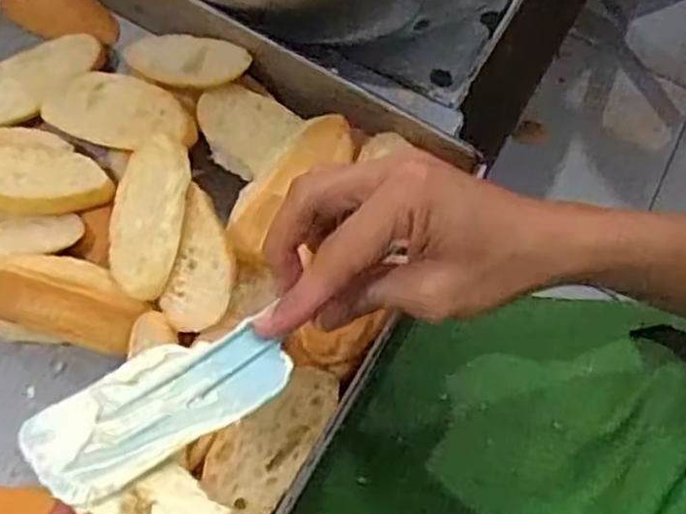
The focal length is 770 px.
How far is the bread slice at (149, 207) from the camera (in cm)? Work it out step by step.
Endpoints: (165, 134), (132, 298)
True span ≈ 8.8 cm
Span in pixels = sqrt((165 - 132)^2 + (298 - 134)^2) = 167 px
Distance from the camera = focal length * true span / span in pixels = 770 * 8.8 / 167 = 40.6 cm
